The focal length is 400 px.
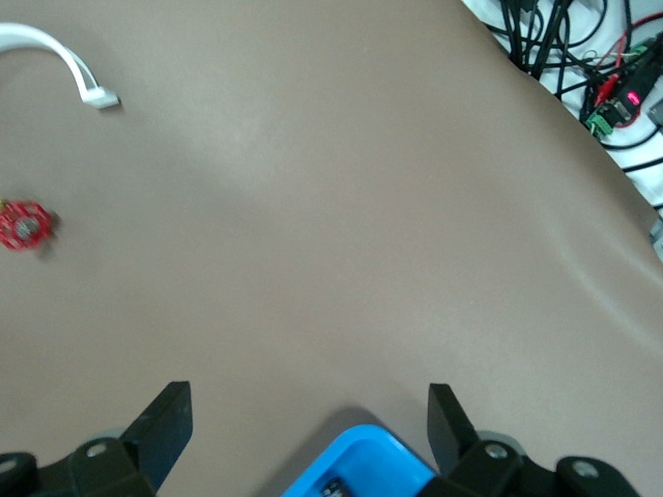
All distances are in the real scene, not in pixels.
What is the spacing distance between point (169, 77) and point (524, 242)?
0.427m

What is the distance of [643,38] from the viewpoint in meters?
0.448

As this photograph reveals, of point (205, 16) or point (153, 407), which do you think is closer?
point (153, 407)

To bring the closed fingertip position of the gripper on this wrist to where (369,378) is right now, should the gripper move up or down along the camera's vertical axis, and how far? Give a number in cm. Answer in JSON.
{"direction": "down", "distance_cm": 7.5}

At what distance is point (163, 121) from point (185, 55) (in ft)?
0.248

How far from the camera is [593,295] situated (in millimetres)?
443

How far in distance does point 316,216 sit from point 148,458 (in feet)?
1.103

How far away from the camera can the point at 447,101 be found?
1.434 feet

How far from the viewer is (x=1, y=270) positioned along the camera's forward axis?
1.411ft

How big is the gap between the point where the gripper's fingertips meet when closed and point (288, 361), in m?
0.282

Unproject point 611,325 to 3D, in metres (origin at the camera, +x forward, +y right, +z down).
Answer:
(0.444, 0.309, 0.081)

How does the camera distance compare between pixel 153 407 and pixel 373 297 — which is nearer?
pixel 153 407

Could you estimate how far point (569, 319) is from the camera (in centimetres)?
44.3

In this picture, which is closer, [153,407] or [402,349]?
[153,407]

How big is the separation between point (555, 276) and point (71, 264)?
0.530m

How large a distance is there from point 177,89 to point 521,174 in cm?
38.6

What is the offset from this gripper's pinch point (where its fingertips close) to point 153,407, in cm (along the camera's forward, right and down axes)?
(-3.7, -4.7, -1.3)

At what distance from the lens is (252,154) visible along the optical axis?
0.433m

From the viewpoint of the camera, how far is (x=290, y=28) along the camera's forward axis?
432 mm

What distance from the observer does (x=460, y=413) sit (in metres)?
0.125

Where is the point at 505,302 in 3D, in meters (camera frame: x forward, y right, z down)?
(0.442, 0.188, 0.055)

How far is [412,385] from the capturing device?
0.441 metres

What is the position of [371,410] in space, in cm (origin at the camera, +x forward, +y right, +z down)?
(44.1, 4.0, 17.3)

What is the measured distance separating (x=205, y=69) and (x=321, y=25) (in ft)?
0.442

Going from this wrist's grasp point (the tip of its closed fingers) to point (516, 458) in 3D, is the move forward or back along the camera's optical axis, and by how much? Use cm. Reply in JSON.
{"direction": "back", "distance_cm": 6.3}
